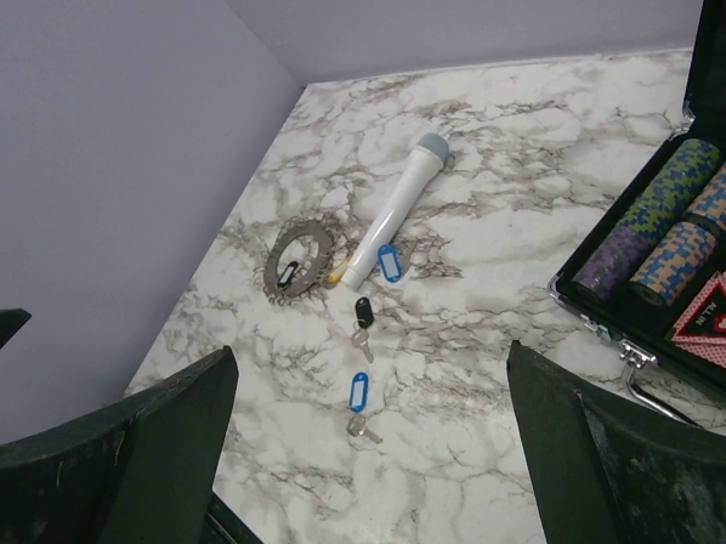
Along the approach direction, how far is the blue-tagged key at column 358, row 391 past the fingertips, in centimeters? 19.5
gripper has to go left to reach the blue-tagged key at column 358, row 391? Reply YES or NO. YES
